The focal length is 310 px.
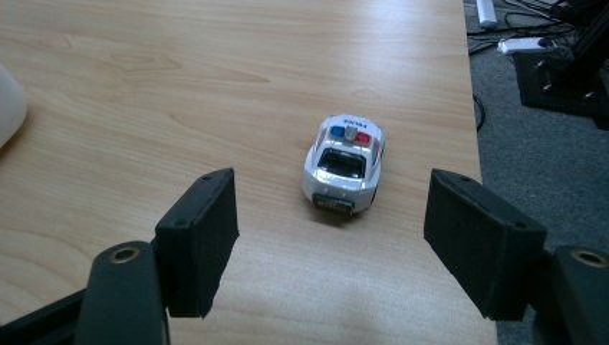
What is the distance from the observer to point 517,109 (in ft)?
3.625

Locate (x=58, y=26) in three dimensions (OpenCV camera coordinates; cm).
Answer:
(-21.7, -12.8, 27.4)

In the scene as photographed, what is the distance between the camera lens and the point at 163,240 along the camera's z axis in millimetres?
68

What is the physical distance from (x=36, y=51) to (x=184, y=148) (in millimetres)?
174

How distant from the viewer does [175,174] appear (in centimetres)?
18.9

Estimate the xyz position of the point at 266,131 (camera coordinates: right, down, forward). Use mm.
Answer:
(-25, -27, 209)

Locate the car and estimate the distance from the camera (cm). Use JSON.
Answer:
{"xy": [345, 163], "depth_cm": 16.1}

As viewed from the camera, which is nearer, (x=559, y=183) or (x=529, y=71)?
(x=559, y=183)

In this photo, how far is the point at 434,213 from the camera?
3.79 inches

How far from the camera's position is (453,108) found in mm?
224

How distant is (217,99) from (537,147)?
1143mm

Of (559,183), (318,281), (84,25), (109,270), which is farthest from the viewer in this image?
(559,183)

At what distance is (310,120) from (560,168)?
1.097m

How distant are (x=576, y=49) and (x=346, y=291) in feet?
4.570

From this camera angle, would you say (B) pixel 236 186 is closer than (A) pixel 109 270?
No

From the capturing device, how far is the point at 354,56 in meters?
0.255

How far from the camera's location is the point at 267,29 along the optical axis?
275mm

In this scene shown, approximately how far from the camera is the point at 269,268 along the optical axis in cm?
15.9
